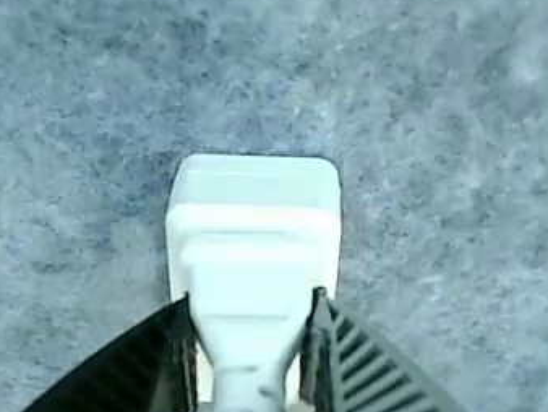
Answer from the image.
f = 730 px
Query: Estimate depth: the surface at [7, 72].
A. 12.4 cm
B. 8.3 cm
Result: A.
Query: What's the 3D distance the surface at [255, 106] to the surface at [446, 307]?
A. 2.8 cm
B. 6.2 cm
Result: B.
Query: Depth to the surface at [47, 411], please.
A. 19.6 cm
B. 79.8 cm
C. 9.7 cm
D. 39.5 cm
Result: C.
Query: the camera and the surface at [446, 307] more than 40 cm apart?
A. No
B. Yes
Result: A.
